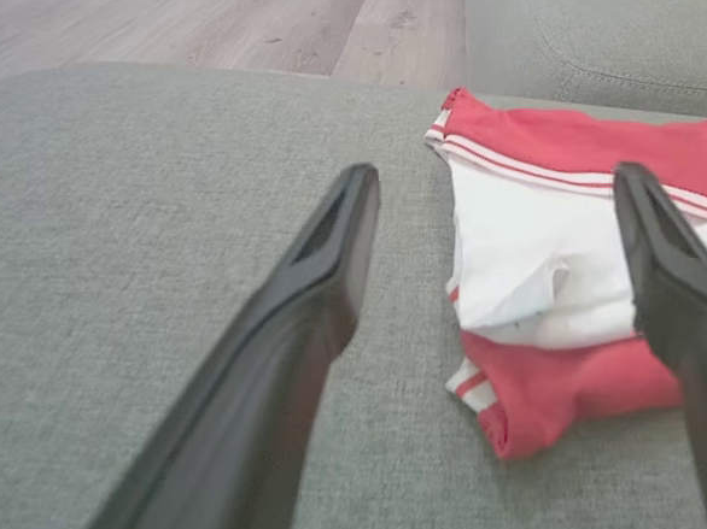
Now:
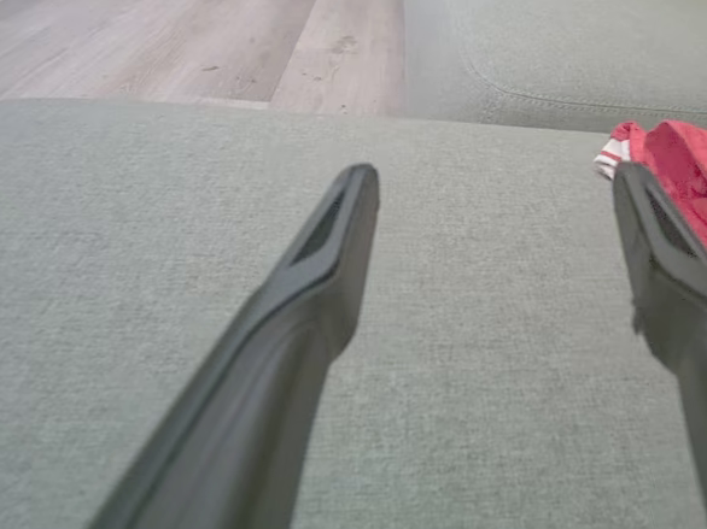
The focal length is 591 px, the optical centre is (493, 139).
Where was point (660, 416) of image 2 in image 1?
out of view
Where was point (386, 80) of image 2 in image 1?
[445, 56]
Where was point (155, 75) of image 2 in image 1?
[219, 46]
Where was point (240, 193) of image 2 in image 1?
[324, 167]
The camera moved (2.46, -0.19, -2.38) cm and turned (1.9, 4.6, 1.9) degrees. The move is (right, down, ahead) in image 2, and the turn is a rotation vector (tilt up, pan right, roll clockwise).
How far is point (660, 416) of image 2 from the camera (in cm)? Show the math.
In image 1: out of view, so can't triangulate
Estimated depth ≈ 19.5 cm
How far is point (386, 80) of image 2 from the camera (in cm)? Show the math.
In image 1: (445, 56)
Lens distortion: small
Corrected for the turn = (445, 56) rotated by (-1.9, -4.6, -1.9) degrees = (395, 78)
Shift in x = 395 - 386 = 9 px, too small to triangulate
Estimated depth ≈ 134.5 cm
